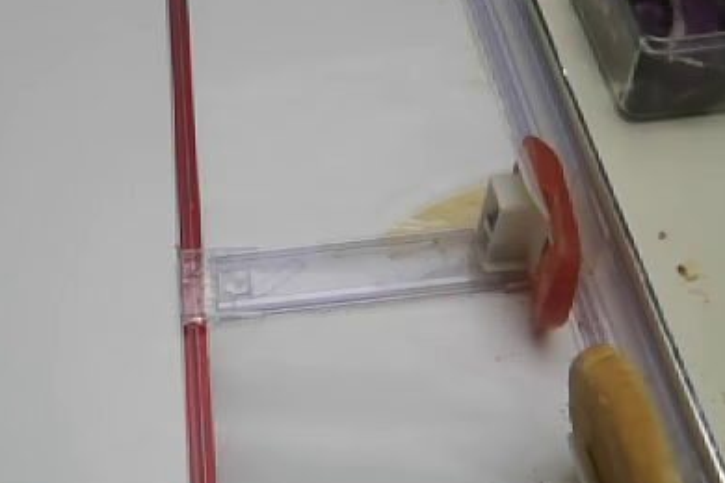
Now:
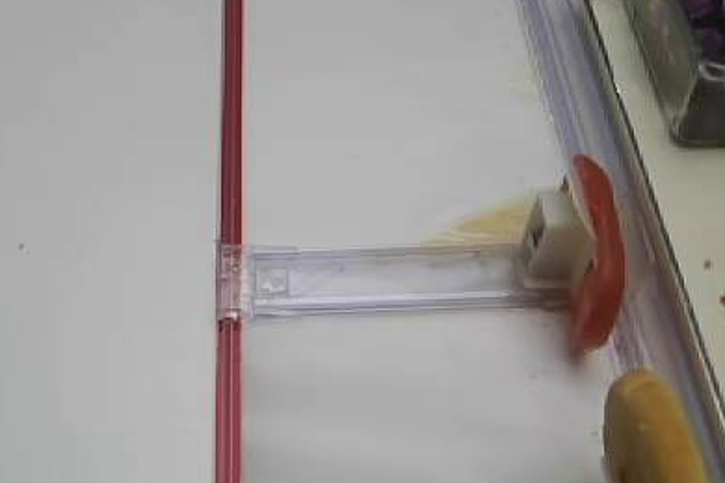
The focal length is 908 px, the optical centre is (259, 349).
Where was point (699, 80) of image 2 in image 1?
[642, 54]
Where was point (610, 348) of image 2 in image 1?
[572, 325]
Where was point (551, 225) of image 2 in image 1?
[505, 208]
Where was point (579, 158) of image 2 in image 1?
[529, 140]
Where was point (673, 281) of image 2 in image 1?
[629, 254]
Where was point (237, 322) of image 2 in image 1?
[202, 326]
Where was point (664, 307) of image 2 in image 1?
[622, 281]
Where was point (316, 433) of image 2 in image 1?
[288, 431]
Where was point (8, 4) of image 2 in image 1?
out of view
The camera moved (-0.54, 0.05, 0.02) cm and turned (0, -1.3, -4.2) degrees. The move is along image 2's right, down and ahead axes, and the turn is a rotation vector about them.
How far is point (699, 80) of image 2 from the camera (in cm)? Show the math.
Same point in image 1: (642, 54)
Lens distortion: small
Without the rotation = (642, 54) rotated by (0, 1.3, 4.2) degrees = (687, 81)
Parallax in x = 687 − 699 = -12 px
Pixels from centre = 687 − 259 = 428 px
Depth = (focal length × move right − pixels from centre × move ahead) / parallax = (908 × (-0.54) − 428 × 0.02) / (-12) = (-490.32 − 8.56) / (-12) = -498.88 / (-12) = 41.6 cm
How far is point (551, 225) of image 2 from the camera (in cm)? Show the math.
Same point in image 1: (505, 208)
Lens distortion: small
Without the rotation = (505, 208) rotated by (0, 1.3, 4.2) degrees = (537, 226)
Parallax in x = 537 − 551 = -14 px
Pixels from centre = 537 − 259 = 278 px
Depth = (focal length × move right − pixels from centre × move ahead) / parallax = (908 × (-0.54) − 278 × 0.02) / (-14) = (-490.32 − 5.56) / (-14) = -495.88 / (-14) = 35.4 cm
